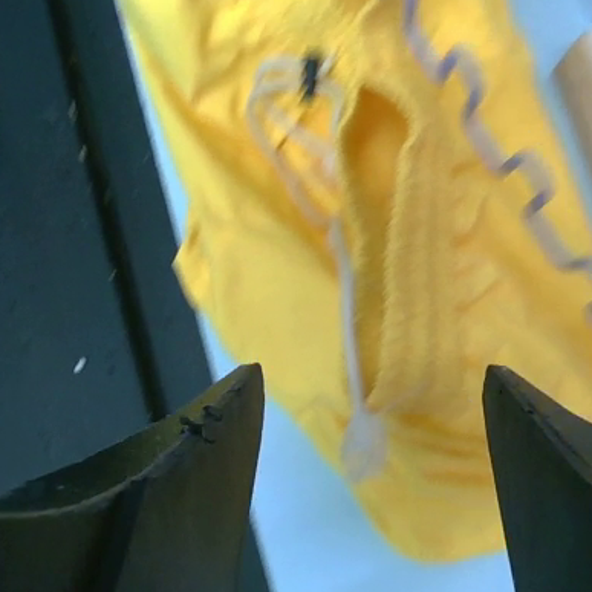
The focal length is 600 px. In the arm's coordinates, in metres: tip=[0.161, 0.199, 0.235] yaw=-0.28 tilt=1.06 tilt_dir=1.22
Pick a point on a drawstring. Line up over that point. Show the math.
Drawstring: at (277, 75)
Going straight down, the gripper lands at: (342, 392)
Gap right in the picture ≈ -0.034 m
Gap up in the picture ≈ 0.160 m
Picture right, in the arm's axes = (cos(yaw), sin(yaw)) = (cos(-0.28), sin(-0.28)) = (0.961, -0.276)
Picture up, in the arm's axes = (-sin(yaw), cos(yaw)) = (0.276, 0.961)
Move = gap right · picture right + gap up · picture up = -0.034 · (0.961, -0.276) + 0.160 · (0.276, 0.961) = (0.011, 0.163) m
Goal = tip + move = (0.161, 0.199) + (0.011, 0.163) = (0.172, 0.362) m
Length of the move = √(0.011² + 0.163²) = 0.163 m
Lined up before the move (within 0.02 m)? 0.163 ≥ 0.02, so no
